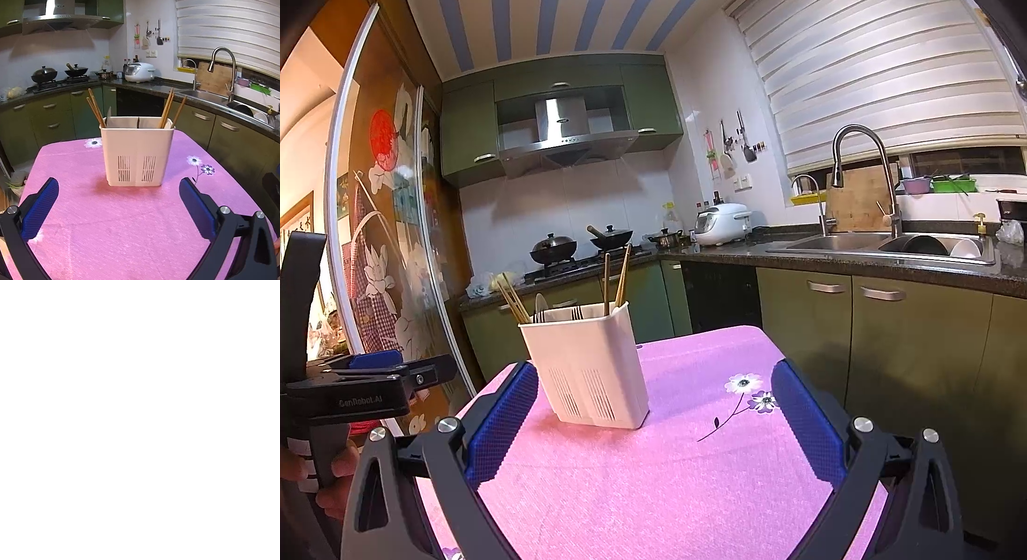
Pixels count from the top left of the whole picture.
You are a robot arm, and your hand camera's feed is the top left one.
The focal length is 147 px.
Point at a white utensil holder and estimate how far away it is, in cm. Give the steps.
Pixel: (136, 155)
Edges: (103, 151), (169, 151)
Size in the image = 169 - 103 = 66 px
Actual size ~ 13.4 cm
Depth = focal length * actual size / size in the image = 147 * 13.4 / 66 = 29.8 cm
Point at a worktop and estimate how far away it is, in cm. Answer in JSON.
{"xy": [120, 232], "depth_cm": 23.8}
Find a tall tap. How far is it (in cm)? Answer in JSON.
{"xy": [233, 70], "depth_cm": 78.0}
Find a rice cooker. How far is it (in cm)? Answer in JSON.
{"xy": [139, 71], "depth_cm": 133.9}
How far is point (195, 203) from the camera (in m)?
0.08
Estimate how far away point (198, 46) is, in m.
1.12
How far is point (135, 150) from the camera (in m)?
0.29
